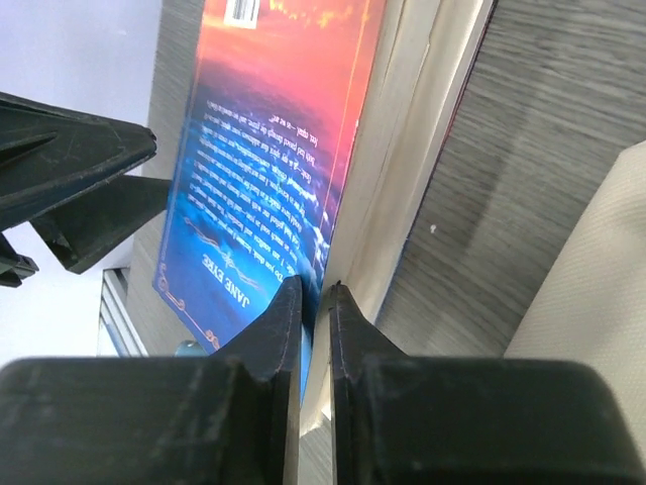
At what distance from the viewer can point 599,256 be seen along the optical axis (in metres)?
0.087

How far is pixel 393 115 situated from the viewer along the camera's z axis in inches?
4.74

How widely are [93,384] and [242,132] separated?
15.2 cm

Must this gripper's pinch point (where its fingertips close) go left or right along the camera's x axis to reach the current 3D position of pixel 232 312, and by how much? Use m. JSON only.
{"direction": "left", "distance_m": 0.041}

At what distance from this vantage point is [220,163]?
188 millimetres

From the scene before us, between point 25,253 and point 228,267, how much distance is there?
348 millimetres

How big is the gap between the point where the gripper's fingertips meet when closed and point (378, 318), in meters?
0.041

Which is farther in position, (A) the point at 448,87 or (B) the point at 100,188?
(B) the point at 100,188

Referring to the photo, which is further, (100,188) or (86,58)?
(86,58)

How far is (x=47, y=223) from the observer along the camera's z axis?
0.712 ft

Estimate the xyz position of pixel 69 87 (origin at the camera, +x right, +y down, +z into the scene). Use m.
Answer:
(-0.224, -0.135, 0.342)

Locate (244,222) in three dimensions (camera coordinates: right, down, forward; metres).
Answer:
(-0.035, -0.009, 0.174)

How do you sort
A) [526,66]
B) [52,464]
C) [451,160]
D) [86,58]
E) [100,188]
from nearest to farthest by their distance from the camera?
[52,464] < [526,66] < [451,160] < [100,188] < [86,58]

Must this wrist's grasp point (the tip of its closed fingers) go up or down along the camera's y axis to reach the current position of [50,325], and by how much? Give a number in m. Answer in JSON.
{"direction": "down", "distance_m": 0.085}

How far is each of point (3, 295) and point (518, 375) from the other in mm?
534

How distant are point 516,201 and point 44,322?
1.774ft

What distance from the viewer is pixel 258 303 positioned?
0.171m

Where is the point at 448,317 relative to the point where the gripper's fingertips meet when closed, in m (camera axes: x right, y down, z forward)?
(0.050, 0.011, 0.001)

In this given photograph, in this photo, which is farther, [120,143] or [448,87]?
[120,143]

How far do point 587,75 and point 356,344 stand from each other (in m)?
0.100

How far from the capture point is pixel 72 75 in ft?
1.110

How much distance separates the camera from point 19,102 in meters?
0.153

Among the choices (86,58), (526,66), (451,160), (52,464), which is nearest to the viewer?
(52,464)

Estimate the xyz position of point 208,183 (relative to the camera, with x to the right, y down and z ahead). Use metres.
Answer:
(-0.058, -0.029, 0.198)

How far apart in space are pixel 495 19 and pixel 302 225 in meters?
0.093

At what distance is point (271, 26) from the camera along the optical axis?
152mm

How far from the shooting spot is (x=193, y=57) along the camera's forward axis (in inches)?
10.84
